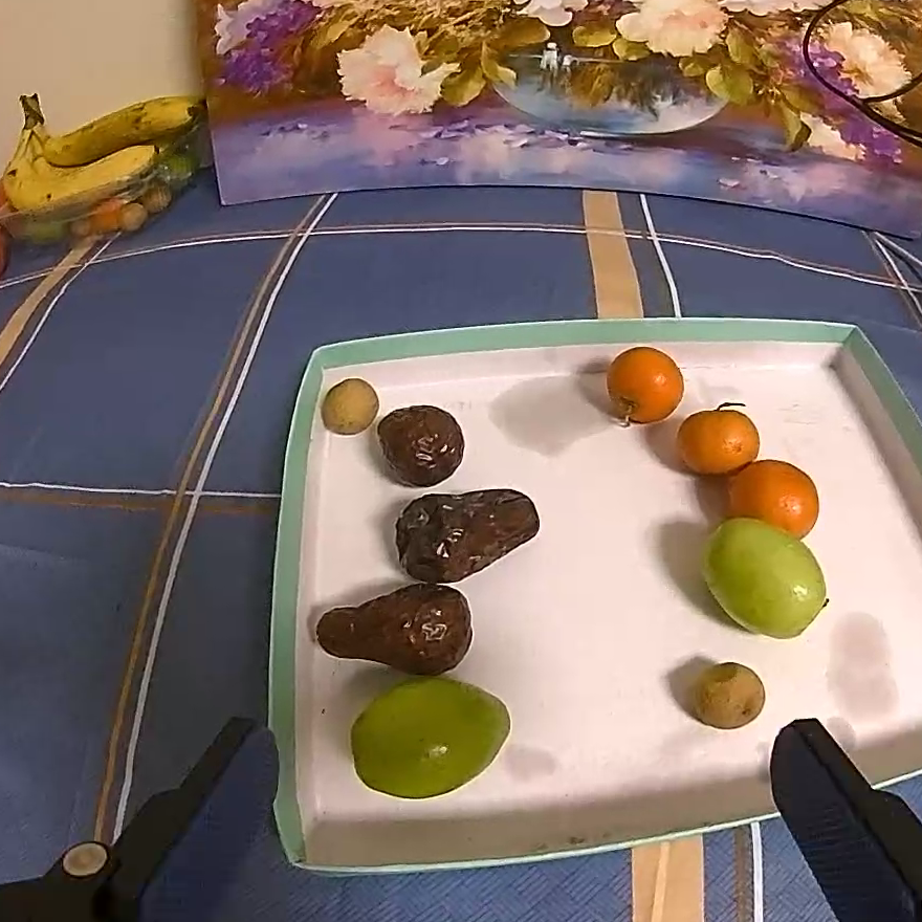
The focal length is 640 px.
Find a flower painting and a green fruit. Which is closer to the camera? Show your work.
Flower painting: pixel (420, 4), depth ≈ 32.7 cm
Green fruit: pixel (420, 737), depth ≈ 19.2 cm
Compare the depths: 19.2 < 32.7
Answer: green fruit
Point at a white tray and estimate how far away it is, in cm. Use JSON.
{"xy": [601, 619], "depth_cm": 24.6}
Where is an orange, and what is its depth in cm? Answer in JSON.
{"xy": [770, 491], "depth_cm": 24.4}
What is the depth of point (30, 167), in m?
0.373
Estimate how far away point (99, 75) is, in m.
0.373
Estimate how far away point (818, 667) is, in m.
0.235
